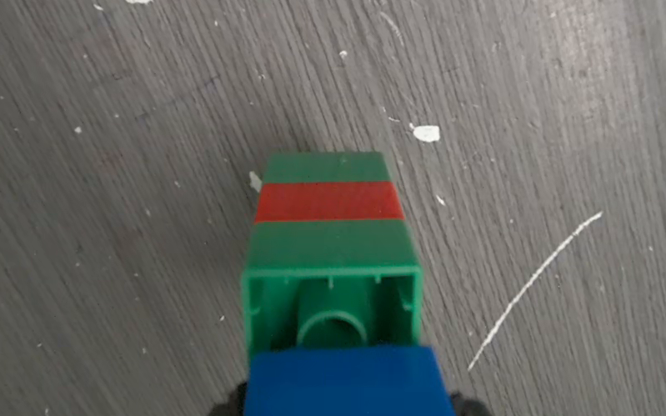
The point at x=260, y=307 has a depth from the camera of 102 mm.
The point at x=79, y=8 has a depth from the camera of 166 mm.
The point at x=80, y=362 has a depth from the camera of 220 mm.
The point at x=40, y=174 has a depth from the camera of 188 mm.
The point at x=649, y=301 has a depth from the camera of 221 mm.
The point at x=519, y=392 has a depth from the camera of 236 mm.
